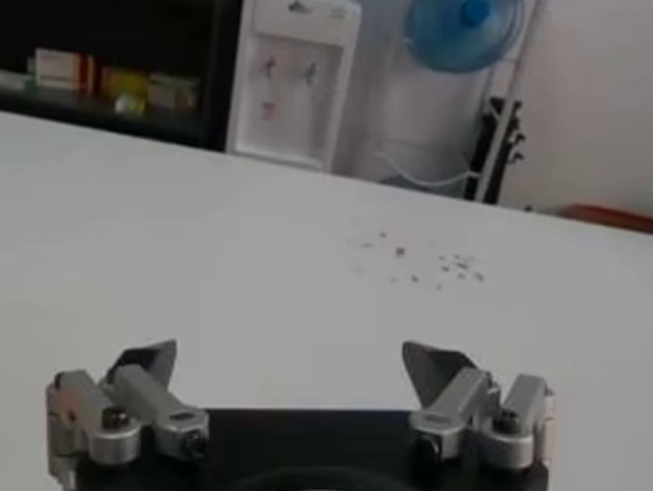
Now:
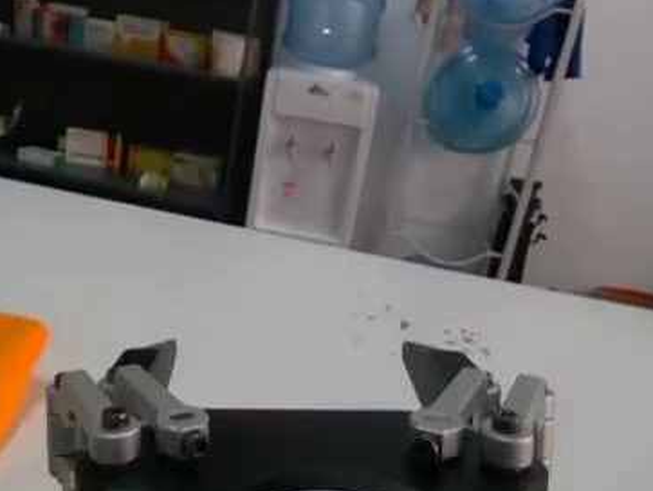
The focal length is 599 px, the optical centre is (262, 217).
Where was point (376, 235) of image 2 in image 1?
[357, 156]
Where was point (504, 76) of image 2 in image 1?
out of view
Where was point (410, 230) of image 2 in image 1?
[390, 151]
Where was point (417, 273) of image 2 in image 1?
[409, 199]
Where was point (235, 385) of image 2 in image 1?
[239, 317]
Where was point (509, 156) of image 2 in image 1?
[490, 75]
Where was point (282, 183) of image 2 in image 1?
[262, 105]
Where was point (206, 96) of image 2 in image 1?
[181, 14]
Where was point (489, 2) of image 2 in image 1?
out of view
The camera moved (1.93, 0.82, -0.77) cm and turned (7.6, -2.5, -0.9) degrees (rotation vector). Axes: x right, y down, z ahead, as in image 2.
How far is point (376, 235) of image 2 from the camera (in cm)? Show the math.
In image 1: (357, 156)
Lens distortion: small
Corrected for the turn = (357, 156) rotated by (-7.6, 2.5, 0.9) degrees = (384, 237)
Shift in x = 384 − 376 = 8 px, too small to triangulate
Estimated depth ≈ 200.1 cm
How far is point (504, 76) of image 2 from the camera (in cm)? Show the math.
In image 1: out of view, so can't triangulate
Estimated depth ≈ 143.8 cm
